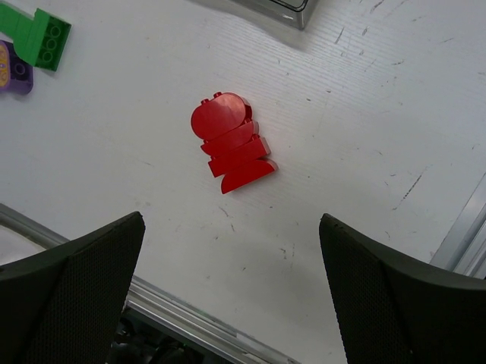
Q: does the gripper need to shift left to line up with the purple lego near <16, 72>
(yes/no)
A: Yes
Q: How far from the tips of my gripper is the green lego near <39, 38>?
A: The fingertips are 36cm from the green lego near <39, 38>.
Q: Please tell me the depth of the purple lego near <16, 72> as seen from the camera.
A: The camera is 37cm from the purple lego near <16, 72>.
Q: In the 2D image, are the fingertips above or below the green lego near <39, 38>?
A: In the 2D image, the fingertips are below the green lego near <39, 38>.
